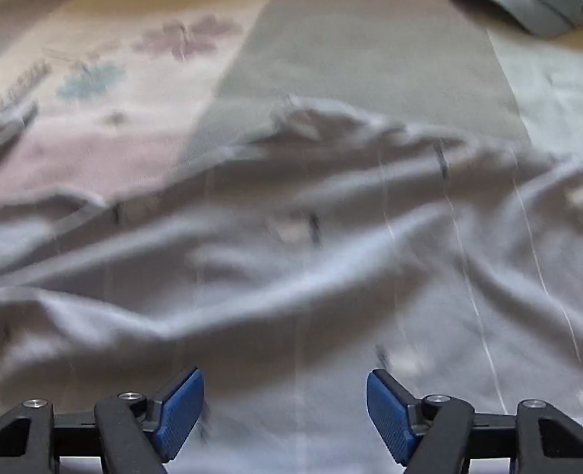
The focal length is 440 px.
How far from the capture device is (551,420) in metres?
0.07

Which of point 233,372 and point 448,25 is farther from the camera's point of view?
point 448,25

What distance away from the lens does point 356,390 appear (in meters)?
0.17

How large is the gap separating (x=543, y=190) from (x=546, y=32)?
0.32m

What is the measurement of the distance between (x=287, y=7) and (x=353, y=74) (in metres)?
0.17

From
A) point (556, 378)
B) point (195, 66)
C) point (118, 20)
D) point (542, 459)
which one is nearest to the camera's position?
point (542, 459)

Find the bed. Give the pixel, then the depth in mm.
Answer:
[359,67], 345 mm

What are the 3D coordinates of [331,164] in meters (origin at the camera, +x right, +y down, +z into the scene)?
(0.024, -0.043, 0.256)

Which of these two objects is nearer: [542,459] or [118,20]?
[542,459]

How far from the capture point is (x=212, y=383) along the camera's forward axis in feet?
0.58

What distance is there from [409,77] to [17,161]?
324 millimetres

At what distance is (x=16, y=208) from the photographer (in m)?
0.26

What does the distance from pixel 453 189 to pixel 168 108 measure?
219 mm

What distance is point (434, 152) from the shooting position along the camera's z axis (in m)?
0.25

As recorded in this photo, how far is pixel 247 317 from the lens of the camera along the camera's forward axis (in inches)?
7.73

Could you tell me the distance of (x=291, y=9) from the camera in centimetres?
43.5

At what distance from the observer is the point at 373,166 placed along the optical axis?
0.834 feet

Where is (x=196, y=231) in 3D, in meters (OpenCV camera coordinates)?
(-0.050, -0.003, 0.229)
